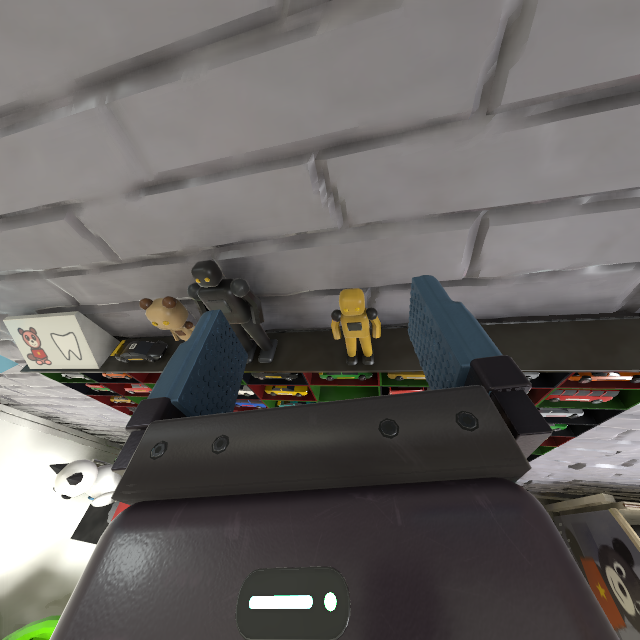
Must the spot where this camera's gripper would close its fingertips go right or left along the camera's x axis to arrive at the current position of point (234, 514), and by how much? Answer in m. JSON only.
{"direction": "left", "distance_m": 0.017}

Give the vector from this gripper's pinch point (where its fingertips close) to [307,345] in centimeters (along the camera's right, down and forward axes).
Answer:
(-1.6, 3.3, 18.7)

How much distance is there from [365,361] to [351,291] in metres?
0.098

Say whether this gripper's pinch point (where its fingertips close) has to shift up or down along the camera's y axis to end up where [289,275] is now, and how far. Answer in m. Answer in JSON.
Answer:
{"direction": "up", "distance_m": 0.049}

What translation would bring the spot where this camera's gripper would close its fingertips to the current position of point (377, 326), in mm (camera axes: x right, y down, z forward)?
(57, 6, 109)

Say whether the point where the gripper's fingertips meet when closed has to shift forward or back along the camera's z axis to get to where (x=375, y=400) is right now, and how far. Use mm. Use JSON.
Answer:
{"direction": "back", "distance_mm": 67}

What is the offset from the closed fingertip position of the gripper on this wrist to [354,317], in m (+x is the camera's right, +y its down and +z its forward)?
(0.033, -0.003, 0.099)

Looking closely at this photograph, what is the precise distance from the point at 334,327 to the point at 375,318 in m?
0.043

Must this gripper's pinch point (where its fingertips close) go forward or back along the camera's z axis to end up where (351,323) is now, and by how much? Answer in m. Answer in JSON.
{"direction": "forward", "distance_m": 0.102}

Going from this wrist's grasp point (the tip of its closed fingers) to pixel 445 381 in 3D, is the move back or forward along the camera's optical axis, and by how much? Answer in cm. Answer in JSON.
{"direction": "back", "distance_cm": 4.2}

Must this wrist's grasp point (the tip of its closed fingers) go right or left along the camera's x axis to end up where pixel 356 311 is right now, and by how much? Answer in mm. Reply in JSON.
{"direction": "right", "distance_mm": 33}

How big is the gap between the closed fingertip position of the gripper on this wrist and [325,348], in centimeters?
18.1

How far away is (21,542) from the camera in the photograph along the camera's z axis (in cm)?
84.2

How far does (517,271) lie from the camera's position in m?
0.228

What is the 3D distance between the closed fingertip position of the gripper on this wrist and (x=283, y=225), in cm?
13.3

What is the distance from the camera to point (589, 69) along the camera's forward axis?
13.3cm

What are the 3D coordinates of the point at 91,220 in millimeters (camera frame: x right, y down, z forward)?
(-228, -99, 243)

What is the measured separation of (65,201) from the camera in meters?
0.232

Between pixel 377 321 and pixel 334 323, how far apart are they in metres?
0.042

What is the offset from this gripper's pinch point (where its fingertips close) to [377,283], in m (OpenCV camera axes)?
(0.062, -0.040, 0.127)
